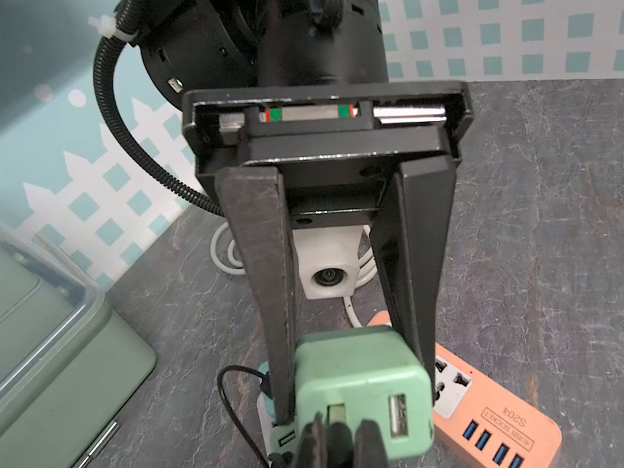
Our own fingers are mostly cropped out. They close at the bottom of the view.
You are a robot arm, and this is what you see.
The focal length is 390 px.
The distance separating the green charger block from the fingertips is 2.2 centimetres.
